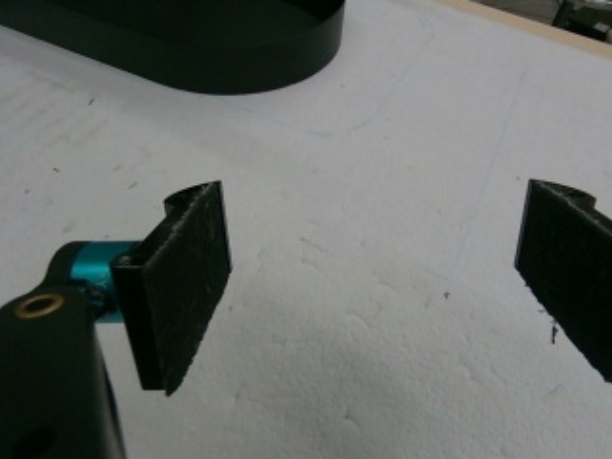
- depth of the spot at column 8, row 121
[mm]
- 222 mm
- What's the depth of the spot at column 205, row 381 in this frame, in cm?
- 14.4 cm
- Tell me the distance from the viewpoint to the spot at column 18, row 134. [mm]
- 217 mm
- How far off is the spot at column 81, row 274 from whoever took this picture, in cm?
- 8.2 cm
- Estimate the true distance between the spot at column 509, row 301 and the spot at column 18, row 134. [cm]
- 24.4 cm
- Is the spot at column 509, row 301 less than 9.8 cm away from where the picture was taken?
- no
